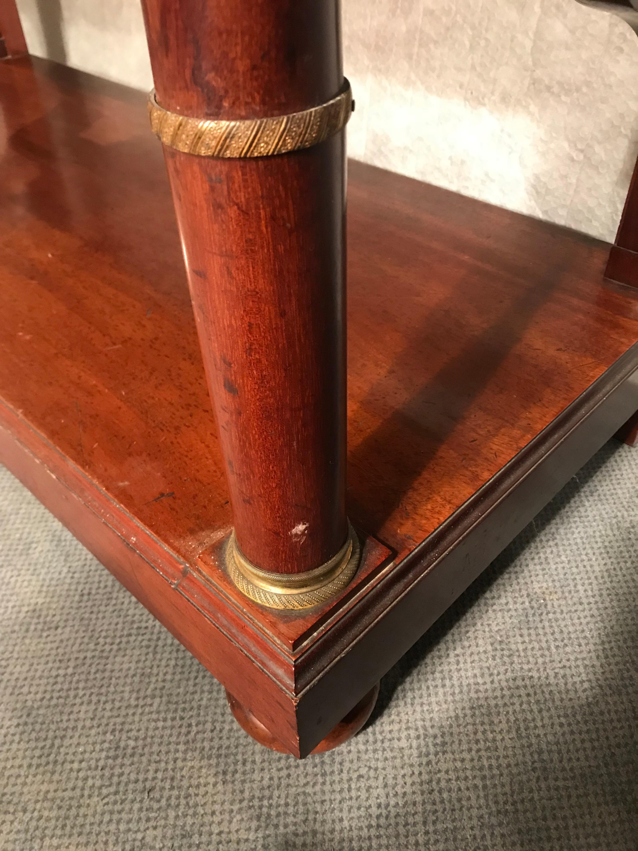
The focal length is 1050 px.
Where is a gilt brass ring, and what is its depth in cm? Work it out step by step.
Position in the image: (250, 130)
Edge pixels: (156, 135), (347, 122)
Size in pixels = √((347 − 156)² + (135 − 122)²) = 191 px
True size ≈ 8.0 cm
Depth = focal length × true size / size in pixels = 1050 × 8.0 / 191 = 44.0 cm
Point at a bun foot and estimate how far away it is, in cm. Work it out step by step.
Position in the image: (327, 742)
Edge pixels: (242, 727), (369, 716)
Size in pixels = √((369 − 242)² + (727 − 716)²) = 127 px
True size ≈ 8.7 cm
Depth = focal length × true size / size in pixels = 1050 × 8.7 / 127 = 71.9 cm
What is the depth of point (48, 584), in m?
0.86
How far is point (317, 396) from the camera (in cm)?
51.3
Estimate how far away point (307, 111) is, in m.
0.44
